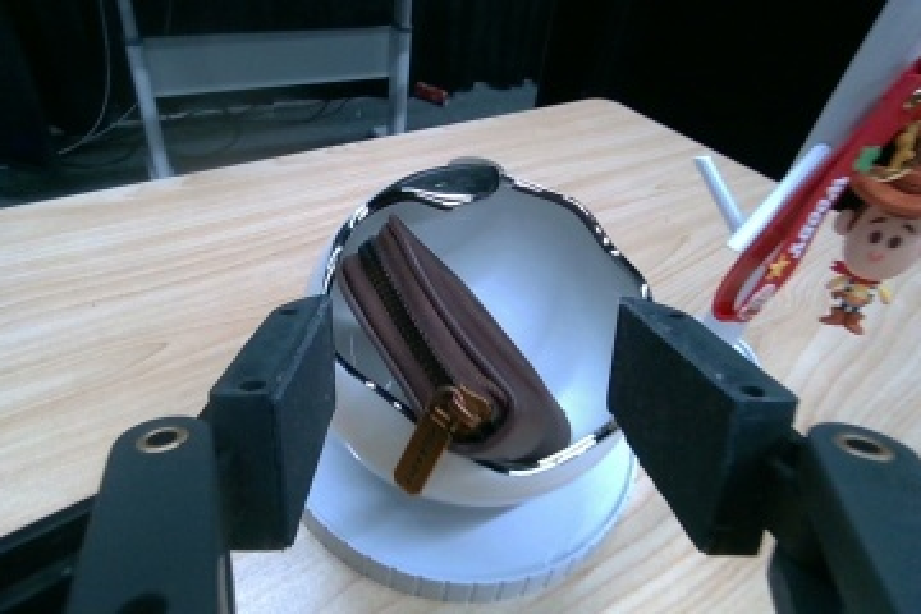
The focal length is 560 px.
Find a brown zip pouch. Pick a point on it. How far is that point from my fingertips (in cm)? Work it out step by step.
Where the fingertips would meet: pixel (467, 344), depth ≈ 11.4 cm
Brown zip pouch: pixel (489, 413), depth ≈ 14.0 cm
Ahead = object depth − fingertip depth = 14.0 − 11.4 = 2.6 cm
Right of the fingertips ≈ 0.8 cm
Down from the fingertips ≈ 1.9 cm
Straight-line distance = √(ahead² + right² + down²) = √(2.6² + 0.8² + 1.9²) = 3.3 cm
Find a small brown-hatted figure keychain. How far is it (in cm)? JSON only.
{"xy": [891, 234], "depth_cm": 21.2}
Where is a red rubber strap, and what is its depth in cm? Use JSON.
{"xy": [763, 267], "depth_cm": 21.6}
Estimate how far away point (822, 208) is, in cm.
20.7
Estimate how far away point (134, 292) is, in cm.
32.0
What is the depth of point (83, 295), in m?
0.32
